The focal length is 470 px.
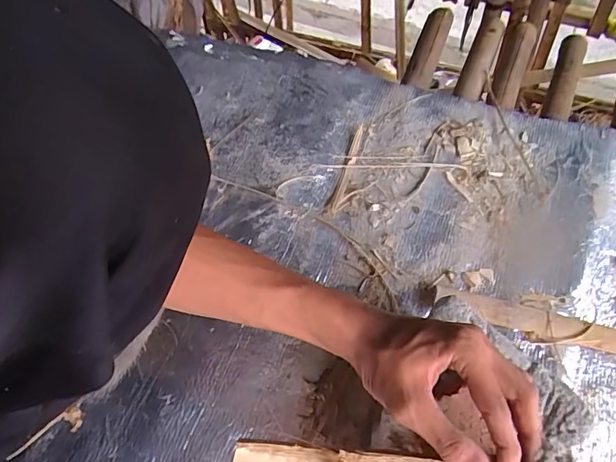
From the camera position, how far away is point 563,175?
57.5 cm

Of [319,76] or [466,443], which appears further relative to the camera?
[319,76]

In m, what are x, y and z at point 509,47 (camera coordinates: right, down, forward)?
(0.301, -0.274, 0.682)

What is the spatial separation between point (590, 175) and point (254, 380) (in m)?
0.47

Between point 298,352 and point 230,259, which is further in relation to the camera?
point 298,352

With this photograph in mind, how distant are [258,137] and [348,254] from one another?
21.2 cm

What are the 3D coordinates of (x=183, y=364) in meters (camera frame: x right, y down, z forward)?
(-0.126, 0.135, 0.479)

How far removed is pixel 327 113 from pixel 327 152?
0.07m

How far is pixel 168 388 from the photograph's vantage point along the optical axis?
46.7 cm

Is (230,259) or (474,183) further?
(474,183)

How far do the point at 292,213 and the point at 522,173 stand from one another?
11.76 inches

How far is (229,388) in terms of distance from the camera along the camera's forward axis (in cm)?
46.6

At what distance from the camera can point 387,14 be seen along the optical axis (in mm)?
2506

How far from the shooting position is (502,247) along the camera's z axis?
21.10 inches

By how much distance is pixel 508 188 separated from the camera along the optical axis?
0.57 metres

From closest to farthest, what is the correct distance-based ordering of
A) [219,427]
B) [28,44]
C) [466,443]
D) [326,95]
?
[28,44], [466,443], [219,427], [326,95]

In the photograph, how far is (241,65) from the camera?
716 millimetres

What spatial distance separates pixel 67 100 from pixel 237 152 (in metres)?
0.47

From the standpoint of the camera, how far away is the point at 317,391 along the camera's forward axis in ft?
1.52

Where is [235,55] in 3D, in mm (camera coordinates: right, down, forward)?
(-110, -270, 723)

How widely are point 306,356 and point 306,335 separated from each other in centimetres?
14.6

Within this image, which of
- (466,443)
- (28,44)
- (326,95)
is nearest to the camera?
(28,44)

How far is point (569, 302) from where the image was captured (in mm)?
492
